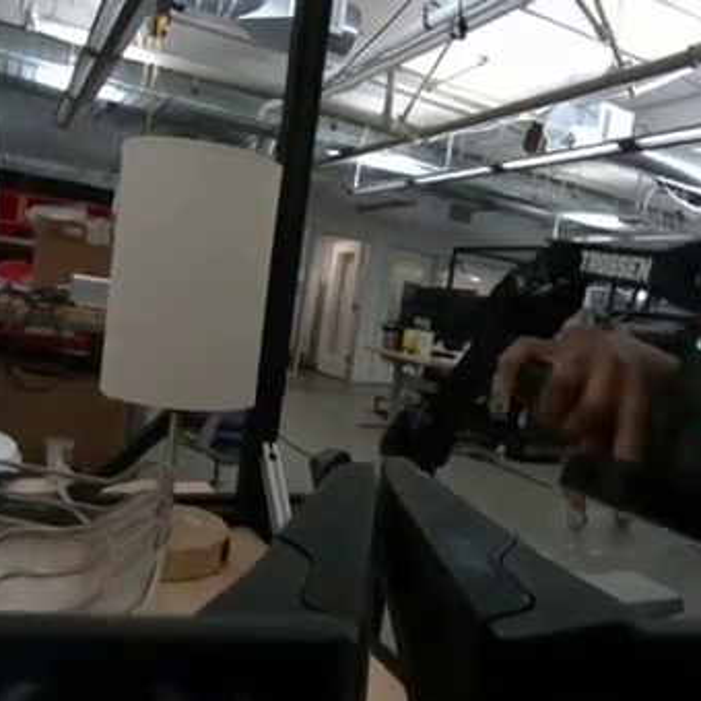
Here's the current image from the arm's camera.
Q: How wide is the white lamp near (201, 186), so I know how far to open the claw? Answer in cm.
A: Best guess: 14.5 cm.
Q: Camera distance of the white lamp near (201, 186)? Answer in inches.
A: Close to 23.5 in.
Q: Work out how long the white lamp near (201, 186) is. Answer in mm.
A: Roughly 242 mm at its longest.
